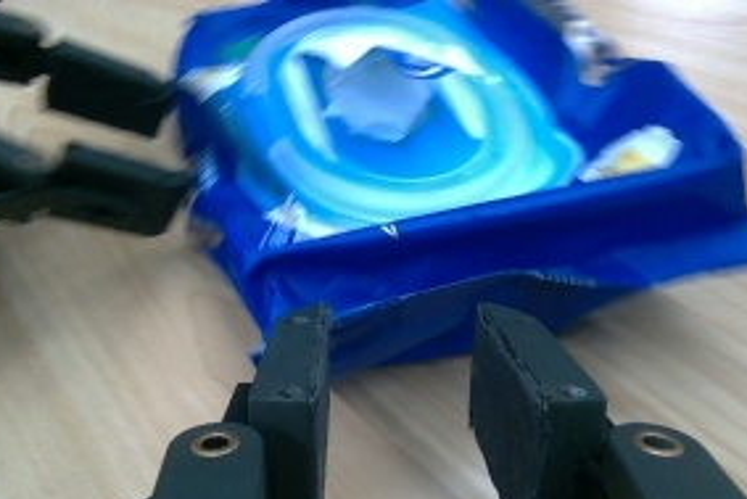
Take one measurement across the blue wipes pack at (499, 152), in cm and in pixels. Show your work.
Physical span ≈ 14.2 cm
Edges: (194, 207), (716, 114)
Apparent span = √((716 - 194)² + (207 - 114)²) = 530 px
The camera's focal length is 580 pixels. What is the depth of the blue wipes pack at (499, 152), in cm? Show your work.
Depth = focal length × physical span / apparent span = 580 × 14.2 / 530 = 15.5 cm
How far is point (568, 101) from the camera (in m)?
0.172
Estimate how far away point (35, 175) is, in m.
0.143
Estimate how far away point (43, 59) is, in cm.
18.3
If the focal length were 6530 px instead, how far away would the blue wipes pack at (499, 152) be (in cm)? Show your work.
Depth = focal length × physical span / apparent span = 6530 × 14.2 / 530 = 175.0 cm
